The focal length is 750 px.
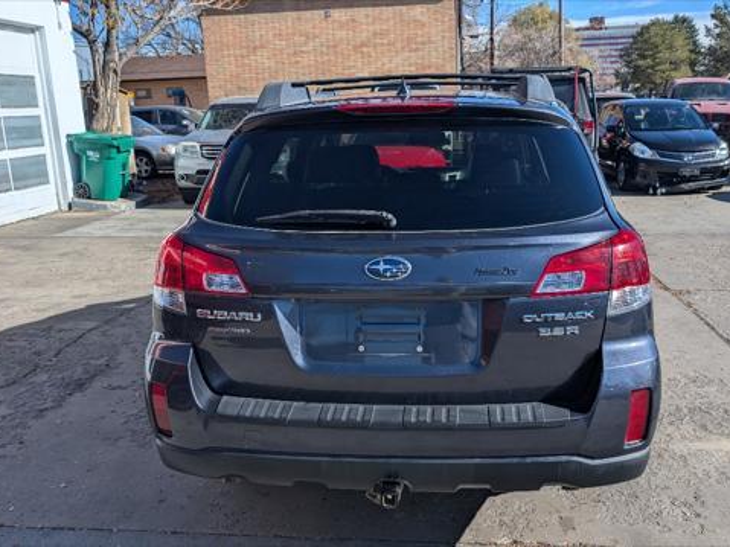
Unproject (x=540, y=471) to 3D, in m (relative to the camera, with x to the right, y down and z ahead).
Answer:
(0.58, 0.65, 2.43)

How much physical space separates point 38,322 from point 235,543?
3.75 metres

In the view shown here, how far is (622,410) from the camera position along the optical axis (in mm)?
2437

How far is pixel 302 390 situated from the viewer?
8.30 feet

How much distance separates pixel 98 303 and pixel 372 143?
14.8 feet

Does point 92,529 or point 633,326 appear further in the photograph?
point 92,529

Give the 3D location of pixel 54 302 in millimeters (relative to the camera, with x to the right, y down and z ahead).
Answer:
(-2741, 256, 6746)

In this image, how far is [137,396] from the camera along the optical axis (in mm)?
4534

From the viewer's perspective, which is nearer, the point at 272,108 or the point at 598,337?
the point at 598,337

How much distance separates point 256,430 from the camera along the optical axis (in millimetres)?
2518

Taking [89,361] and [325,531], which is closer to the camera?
[325,531]

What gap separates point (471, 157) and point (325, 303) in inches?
31.4

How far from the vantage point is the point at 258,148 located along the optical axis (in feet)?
9.44

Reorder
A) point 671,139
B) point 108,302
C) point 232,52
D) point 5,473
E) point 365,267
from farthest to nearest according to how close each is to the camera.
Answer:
point 232,52
point 671,139
point 108,302
point 5,473
point 365,267

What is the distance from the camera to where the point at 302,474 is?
253 cm

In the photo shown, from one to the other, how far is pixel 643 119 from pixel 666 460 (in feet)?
36.2

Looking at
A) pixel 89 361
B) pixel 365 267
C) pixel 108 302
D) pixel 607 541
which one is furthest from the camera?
pixel 108 302

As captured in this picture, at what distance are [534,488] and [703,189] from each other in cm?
1155

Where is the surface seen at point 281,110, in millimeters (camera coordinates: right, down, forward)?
(-321, -627, 2890)

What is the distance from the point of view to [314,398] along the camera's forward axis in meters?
2.53

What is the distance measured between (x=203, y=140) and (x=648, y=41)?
63253 mm

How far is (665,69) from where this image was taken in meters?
64.0

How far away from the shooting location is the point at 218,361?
260cm
